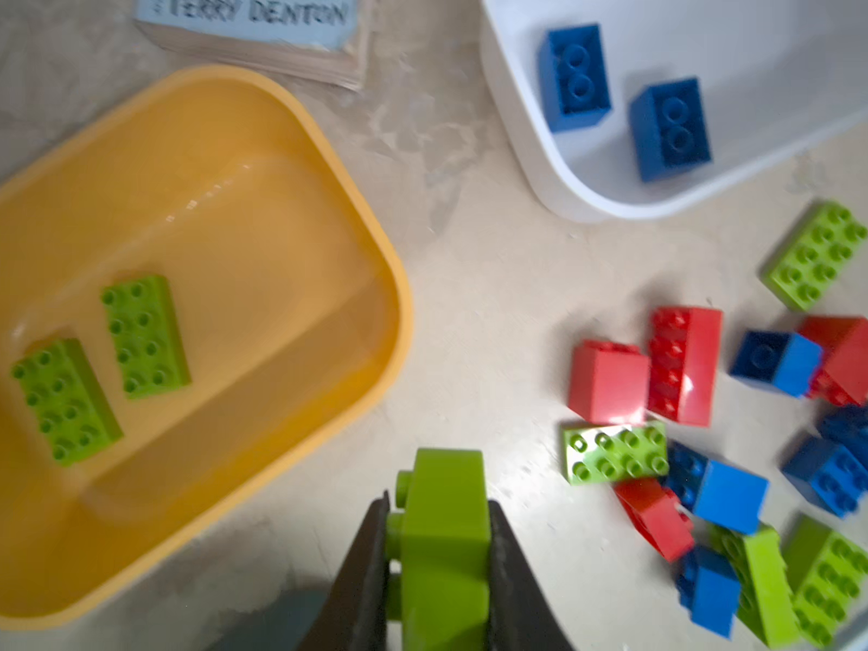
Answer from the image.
Is the blue brick at 571,62 located up or down from the small lime-green lego at 65,396, as seen in the picture?
Up.
When the blue brick at 571,62 is moved to the red lego at 687,329, is the motion up or down in the image?
Down.
To bring the red lego at 687,329 to the small lime-green lego at 65,396, should the robot move it toward the left or the right side of the image?
Left.
left or right: which way does the blue brick at 571,62 go to reach the small lime-green lego at 65,396?
Left.
